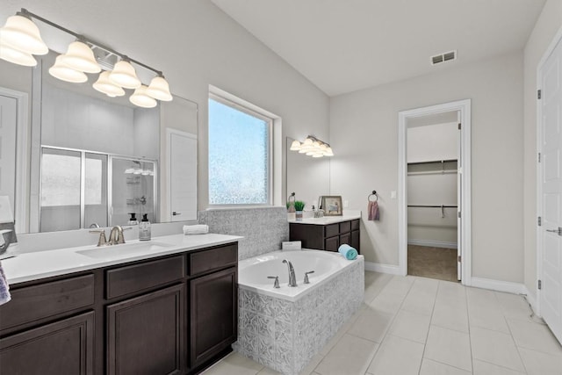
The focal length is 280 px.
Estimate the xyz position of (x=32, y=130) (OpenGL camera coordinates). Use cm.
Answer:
(-132, 30, -147)

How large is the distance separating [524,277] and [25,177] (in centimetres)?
464

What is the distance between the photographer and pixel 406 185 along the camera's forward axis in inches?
159

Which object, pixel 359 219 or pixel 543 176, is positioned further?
pixel 359 219

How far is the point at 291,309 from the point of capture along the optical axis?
1795mm

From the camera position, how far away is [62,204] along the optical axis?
157 cm

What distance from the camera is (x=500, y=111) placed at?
11.1ft

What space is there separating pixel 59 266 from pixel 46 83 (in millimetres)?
1046

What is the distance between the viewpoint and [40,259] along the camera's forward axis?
4.24ft

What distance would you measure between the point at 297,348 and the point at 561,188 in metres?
2.26

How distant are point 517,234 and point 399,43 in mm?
2644

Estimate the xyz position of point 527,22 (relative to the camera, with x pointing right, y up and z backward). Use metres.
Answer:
(2.46, 1.65, -2.76)

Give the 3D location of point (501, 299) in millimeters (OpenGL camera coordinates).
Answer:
(2494, -1259, -3117)

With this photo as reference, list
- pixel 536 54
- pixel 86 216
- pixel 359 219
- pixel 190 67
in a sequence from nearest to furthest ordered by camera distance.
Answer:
pixel 86 216, pixel 190 67, pixel 536 54, pixel 359 219

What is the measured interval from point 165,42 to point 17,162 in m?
1.30

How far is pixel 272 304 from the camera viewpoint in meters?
1.88

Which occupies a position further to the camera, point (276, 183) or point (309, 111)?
point (309, 111)

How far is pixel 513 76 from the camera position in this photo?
10.9ft

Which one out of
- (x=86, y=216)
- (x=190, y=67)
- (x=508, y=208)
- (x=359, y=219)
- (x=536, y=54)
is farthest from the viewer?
(x=359, y=219)

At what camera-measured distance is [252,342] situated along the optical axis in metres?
1.95

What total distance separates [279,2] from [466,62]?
265cm

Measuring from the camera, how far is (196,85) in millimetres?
2381

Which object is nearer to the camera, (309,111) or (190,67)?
(190,67)
